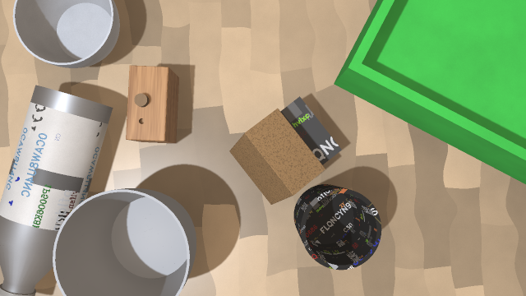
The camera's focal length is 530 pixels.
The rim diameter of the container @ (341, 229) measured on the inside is 0.053 meters.
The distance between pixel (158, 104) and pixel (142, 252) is 0.143 meters.
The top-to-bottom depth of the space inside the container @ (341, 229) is 0.097 meters.
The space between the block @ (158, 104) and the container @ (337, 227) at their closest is 0.125 meters.
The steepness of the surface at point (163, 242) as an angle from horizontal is 0°.
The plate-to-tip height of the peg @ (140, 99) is 0.007 meters.
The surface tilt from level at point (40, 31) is 72°.
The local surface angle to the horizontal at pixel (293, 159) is 17°.
